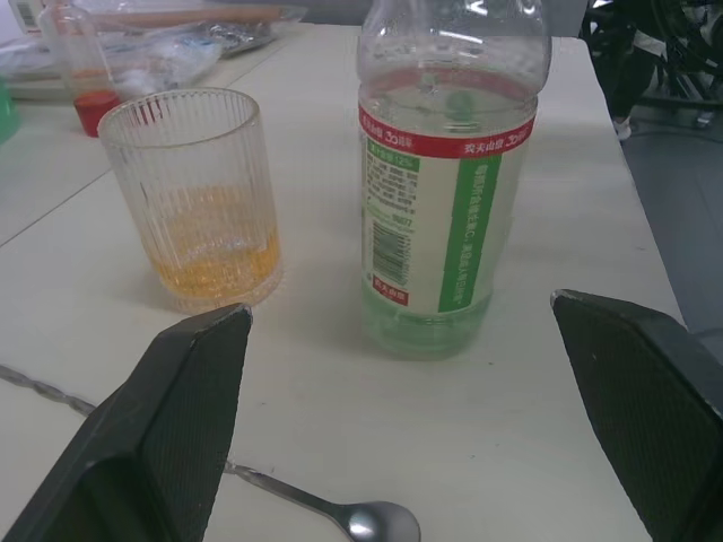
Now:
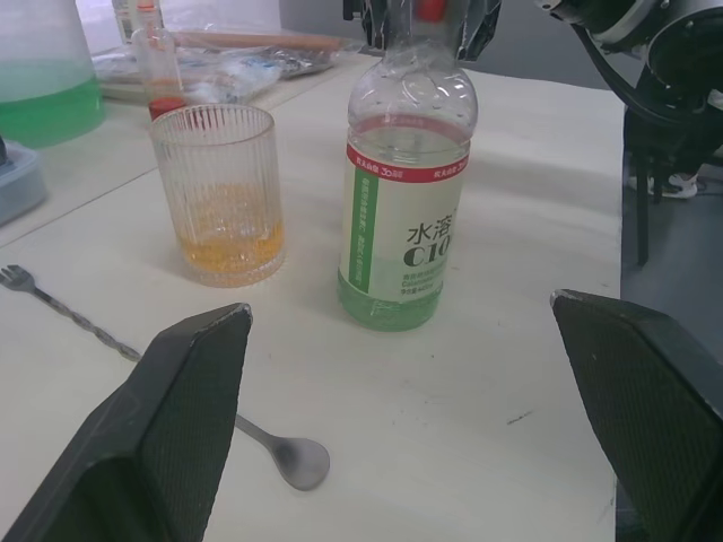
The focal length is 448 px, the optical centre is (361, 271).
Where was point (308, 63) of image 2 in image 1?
[249, 37]
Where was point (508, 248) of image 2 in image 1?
[530, 220]
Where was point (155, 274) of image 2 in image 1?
[130, 312]
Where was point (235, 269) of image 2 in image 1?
[232, 291]
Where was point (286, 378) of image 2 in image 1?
[330, 421]
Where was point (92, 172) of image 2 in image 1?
[17, 192]
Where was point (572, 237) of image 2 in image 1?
[590, 198]
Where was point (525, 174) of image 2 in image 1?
hidden
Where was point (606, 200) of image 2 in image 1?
[609, 153]
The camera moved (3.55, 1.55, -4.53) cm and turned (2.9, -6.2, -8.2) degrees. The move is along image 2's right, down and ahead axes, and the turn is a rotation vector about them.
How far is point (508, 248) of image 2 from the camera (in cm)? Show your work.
Match in image 1: (530, 220)
Lens distortion: small
Corrected for the turn = (530, 220) rotated by (-2.9, 6.2, 8.2) degrees = (591, 270)
Disparity in x = 591 - 508 = 83 px
Pixels from centre = 591 - 361 = 230 px
Depth = (focal length × move right - pixels from centre × move ahead) / disparity = (448 × 3.55 - 230 × (-4.53)) / 83 = (1590.4 - (-1041.9)) / 83 = 2632.3 / 83 = 31.7 cm
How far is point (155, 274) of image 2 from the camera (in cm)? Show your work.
Match in image 1: (130, 312)
Lens distortion: small
Corrected for the turn = (130, 312) rotated by (-2.9, 6.2, 8.2) degrees = (183, 304)
Disparity in y = 304 - 274 = 30 px
Pixels from centre = 304 - 271 = 33 px
Depth = (focal length × move down - pixels from centre × move ahead) / disparity = (448 × 1.55 - 33 × (-4.53)) / 30 = (694.4 - (-149.49)) / 30 = 843.89 / 30 = 28.1 cm
